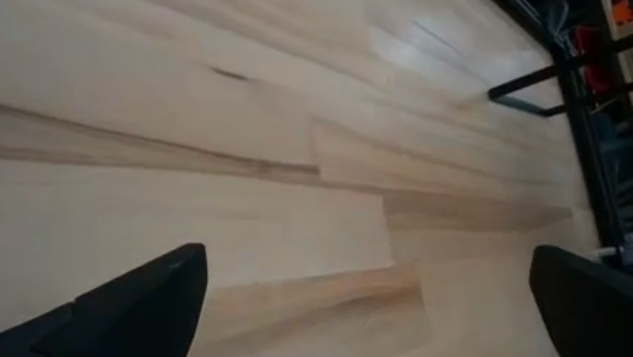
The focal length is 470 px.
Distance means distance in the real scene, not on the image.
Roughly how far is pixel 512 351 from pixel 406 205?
0.162m

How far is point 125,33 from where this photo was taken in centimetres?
17.6

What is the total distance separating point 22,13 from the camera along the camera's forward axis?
15.0 centimetres

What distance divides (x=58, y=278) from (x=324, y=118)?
0.153 m

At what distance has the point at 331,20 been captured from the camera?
0.283 m

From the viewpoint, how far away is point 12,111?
140mm

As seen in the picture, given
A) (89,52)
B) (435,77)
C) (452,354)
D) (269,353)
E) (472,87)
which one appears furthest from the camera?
(472,87)

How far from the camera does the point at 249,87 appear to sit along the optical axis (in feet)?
0.711

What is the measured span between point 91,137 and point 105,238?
0.111 ft

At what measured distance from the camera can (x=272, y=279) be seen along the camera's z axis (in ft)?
0.647

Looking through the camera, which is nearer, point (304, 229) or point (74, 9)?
point (74, 9)

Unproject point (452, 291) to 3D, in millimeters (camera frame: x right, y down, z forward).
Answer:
(90, 75, 305)

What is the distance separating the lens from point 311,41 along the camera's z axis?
26.2cm

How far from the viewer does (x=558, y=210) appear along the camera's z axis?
0.535 m

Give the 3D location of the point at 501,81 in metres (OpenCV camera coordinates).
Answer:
(0.201, -0.105, 0.501)

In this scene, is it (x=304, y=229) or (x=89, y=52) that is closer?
(x=89, y=52)

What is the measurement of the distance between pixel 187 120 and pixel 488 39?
417 millimetres

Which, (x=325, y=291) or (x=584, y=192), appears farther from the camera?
(x=584, y=192)

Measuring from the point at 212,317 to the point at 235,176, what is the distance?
0.190 feet

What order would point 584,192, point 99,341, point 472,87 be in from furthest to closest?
point 584,192 → point 472,87 → point 99,341

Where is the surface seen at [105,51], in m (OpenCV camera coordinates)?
(-0.075, -0.045, 0.168)

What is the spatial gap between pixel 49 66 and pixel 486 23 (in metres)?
0.476

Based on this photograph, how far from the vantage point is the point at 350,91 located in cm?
27.8
